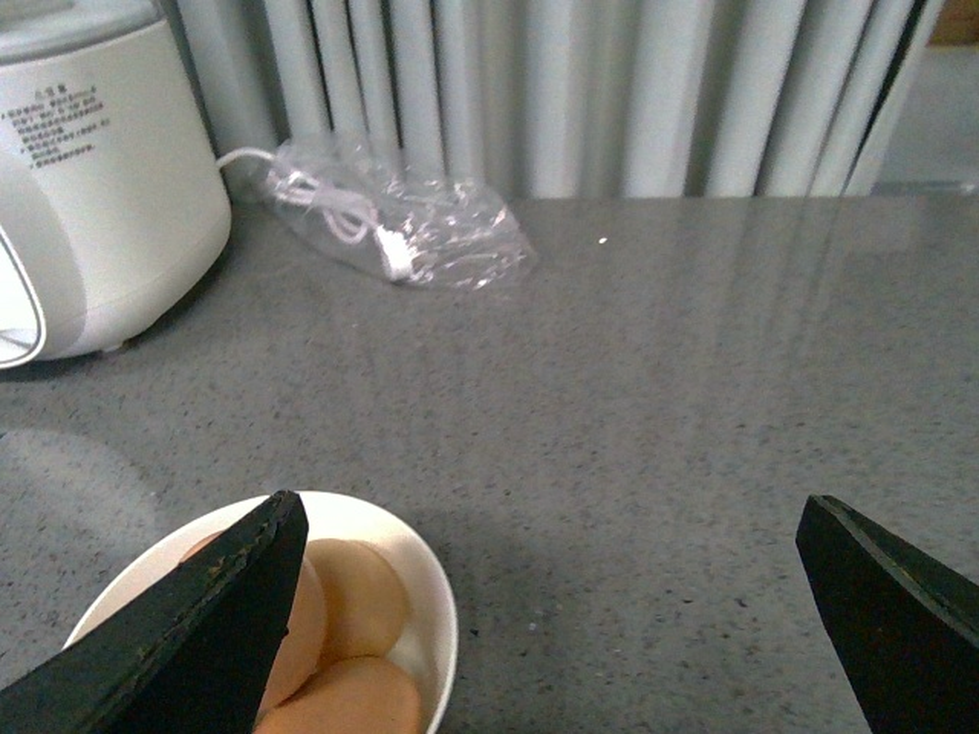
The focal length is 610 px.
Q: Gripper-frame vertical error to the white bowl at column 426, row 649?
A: Down by 10.6cm.
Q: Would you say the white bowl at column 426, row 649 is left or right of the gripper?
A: Left.
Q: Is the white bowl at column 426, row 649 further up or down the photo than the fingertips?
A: Down.
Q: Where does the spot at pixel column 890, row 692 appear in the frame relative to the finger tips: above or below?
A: Below.
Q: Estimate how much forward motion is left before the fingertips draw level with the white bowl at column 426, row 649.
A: Approximately 5.0cm.
